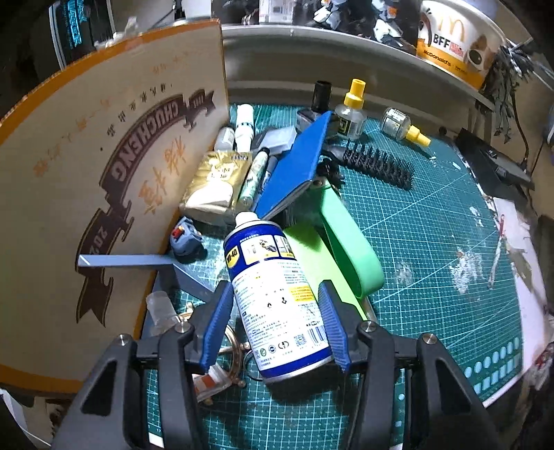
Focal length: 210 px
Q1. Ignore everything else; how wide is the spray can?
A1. Close to 41 mm.

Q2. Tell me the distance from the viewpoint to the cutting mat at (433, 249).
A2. Its depth is about 176 mm.

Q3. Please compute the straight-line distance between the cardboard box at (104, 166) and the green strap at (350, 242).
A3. My estimate is 150 mm.

